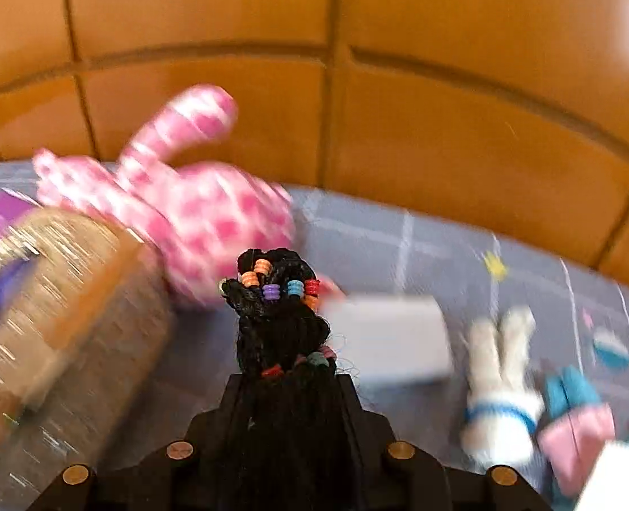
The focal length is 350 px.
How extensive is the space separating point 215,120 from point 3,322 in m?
0.189

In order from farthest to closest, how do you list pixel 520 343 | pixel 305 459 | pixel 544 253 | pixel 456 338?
pixel 544 253 → pixel 456 338 → pixel 520 343 → pixel 305 459

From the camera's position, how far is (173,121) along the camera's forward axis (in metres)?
0.223

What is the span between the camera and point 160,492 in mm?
54

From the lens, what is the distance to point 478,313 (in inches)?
11.25

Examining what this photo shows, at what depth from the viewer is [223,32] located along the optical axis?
32.5cm

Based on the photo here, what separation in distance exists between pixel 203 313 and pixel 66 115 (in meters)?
0.464

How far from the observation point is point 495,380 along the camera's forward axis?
0.202 metres

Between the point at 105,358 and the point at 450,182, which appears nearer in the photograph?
the point at 105,358

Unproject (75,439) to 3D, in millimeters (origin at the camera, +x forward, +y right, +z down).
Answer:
(129, -122, 91)

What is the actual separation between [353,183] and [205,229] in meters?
0.265

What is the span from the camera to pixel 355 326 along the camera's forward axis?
22.4 centimetres

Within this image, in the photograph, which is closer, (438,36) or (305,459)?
(305,459)

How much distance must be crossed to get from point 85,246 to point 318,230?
228 mm

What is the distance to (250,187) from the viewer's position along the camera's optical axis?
8.35 inches

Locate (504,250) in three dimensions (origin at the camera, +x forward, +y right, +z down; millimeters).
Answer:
(346, 210, -9)

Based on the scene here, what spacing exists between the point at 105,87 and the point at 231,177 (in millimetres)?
371

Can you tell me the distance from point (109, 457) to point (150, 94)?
0.424 m

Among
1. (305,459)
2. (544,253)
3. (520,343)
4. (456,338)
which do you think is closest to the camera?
(305,459)

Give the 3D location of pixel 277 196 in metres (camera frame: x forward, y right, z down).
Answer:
(0.264, -0.028, -0.045)

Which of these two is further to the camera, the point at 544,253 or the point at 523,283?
the point at 544,253

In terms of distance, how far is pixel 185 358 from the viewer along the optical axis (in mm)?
231

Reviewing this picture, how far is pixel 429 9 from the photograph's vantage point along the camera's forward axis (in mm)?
262
